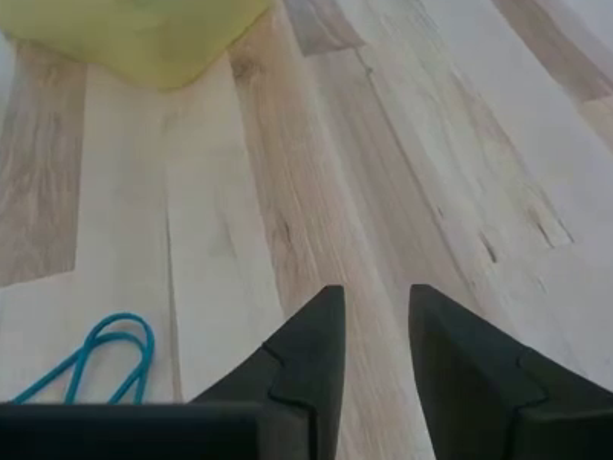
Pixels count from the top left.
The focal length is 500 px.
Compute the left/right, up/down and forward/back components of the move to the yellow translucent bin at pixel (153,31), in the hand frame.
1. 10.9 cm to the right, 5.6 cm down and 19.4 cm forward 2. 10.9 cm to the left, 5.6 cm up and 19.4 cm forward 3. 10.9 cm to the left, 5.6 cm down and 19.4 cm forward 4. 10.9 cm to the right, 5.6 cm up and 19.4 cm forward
2.
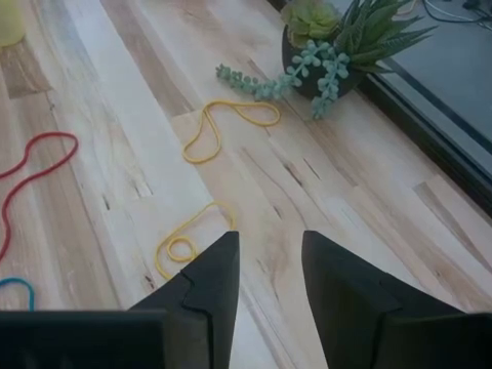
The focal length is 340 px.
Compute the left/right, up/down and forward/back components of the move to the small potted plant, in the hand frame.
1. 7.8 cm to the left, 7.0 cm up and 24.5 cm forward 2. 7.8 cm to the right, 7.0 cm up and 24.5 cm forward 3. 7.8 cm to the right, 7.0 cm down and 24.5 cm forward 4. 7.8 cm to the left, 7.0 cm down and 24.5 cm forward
2.
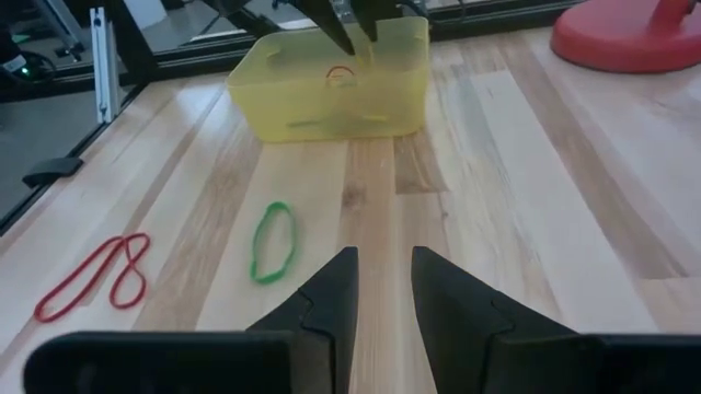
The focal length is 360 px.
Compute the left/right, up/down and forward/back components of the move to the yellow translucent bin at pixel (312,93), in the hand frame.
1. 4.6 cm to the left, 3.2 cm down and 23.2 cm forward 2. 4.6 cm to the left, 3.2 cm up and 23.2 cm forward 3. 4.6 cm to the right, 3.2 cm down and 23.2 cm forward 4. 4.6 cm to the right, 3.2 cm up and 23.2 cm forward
2.
